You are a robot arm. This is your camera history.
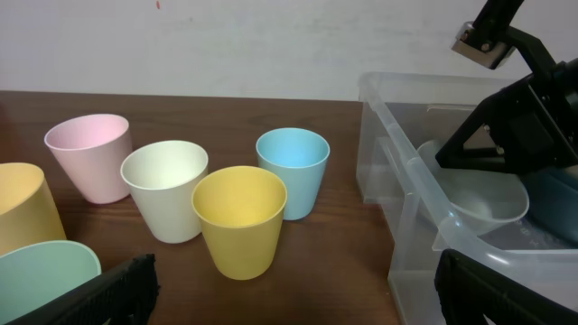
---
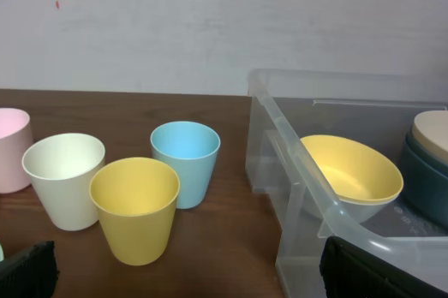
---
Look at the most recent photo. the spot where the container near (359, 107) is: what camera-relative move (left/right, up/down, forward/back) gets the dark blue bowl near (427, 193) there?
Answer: Left 40 mm, then up 106 mm, then forward 58 mm
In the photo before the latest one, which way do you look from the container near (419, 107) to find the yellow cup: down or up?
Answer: Down
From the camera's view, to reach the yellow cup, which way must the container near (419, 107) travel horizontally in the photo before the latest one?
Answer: Left
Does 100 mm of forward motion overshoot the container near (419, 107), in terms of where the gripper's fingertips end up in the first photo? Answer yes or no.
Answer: No
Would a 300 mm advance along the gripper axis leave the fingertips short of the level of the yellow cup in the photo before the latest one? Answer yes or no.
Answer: No
